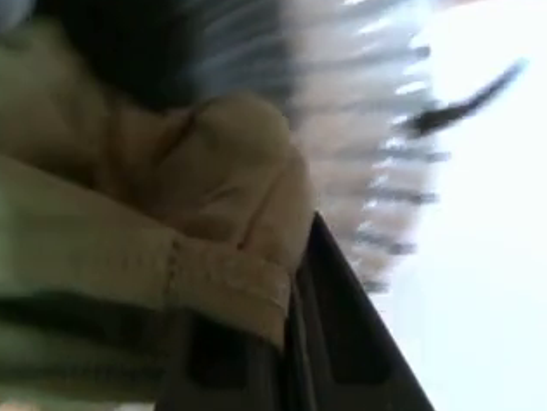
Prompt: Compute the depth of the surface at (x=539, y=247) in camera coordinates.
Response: 72.7 centimeters

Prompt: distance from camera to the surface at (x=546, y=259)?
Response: 71.8 centimeters

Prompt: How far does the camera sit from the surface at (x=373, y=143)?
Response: 44.7 centimeters

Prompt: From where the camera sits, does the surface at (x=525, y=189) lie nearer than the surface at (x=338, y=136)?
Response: No

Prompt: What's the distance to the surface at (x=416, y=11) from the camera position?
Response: 41.2 centimeters

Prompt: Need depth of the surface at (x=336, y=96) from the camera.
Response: 47.2 centimeters

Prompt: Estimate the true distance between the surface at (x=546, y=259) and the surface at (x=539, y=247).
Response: 1.8 centimeters

